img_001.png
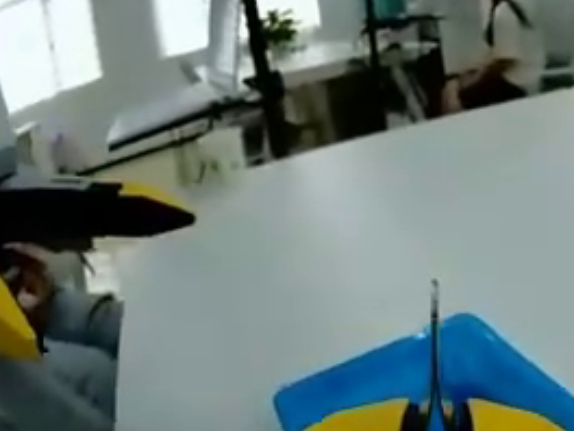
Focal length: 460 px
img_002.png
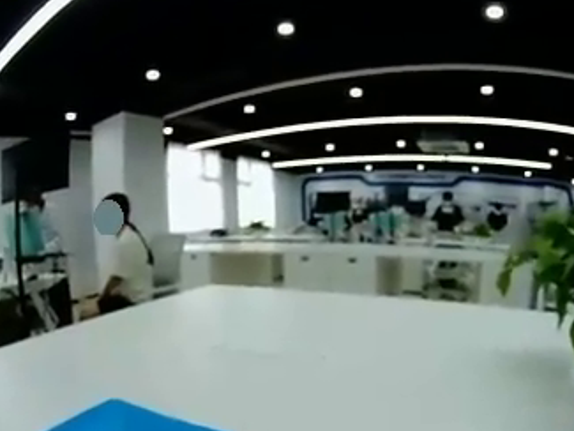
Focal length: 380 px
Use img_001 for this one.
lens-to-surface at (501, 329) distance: 0.292 m.
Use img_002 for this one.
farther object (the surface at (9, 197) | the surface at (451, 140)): The surface at (451, 140).
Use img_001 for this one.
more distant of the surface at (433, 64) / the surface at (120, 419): The surface at (433, 64).
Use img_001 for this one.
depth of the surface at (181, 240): 0.564 m.
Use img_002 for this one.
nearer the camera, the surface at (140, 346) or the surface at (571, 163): The surface at (140, 346).
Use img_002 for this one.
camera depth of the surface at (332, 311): 0.947 m.
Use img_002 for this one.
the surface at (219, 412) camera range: 0.412 m.
